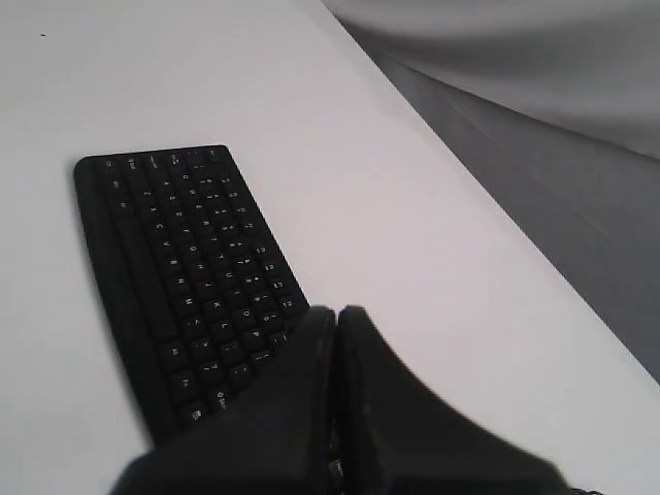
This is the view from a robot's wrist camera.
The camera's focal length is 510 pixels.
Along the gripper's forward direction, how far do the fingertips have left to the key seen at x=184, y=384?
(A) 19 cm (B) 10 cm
A
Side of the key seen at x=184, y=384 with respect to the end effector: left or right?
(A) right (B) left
B
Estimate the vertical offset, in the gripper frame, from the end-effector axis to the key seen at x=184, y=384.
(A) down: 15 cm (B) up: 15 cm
A
